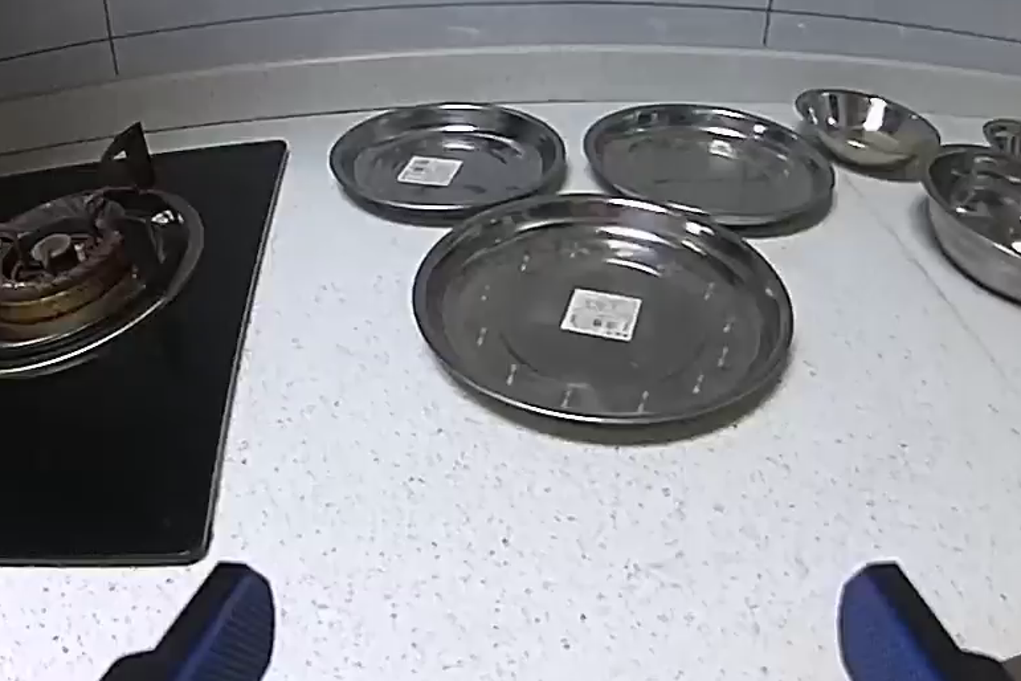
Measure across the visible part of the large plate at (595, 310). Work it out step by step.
Physical span ~ 20.6 cm
Opposite edges: (414, 297), (790, 324)
Apparent span = sqrt((790 - 414)**2 + (324 - 297)**2) = 377 px
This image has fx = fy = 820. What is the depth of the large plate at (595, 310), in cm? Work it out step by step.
Depth = focal length * physical span / apparent span = 820 * 20.6 / 377 = 44.8 cm
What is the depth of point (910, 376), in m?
0.43
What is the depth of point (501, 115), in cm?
61.8
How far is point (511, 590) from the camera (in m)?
0.32
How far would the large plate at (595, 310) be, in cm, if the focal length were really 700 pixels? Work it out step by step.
Depth = focal length * physical span / apparent span = 700 * 20.6 / 377 = 38.2 cm
